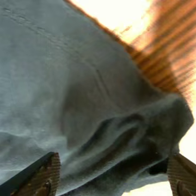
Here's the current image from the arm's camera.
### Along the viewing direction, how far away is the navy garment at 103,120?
10.4 cm

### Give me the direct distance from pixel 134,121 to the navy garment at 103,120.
1.8 cm

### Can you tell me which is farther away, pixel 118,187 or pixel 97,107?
pixel 118,187

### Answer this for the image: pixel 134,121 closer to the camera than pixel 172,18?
no

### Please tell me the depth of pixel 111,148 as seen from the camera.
11.8 cm

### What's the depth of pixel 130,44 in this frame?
8.2 cm

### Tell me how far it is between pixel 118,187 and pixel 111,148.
3.8 cm

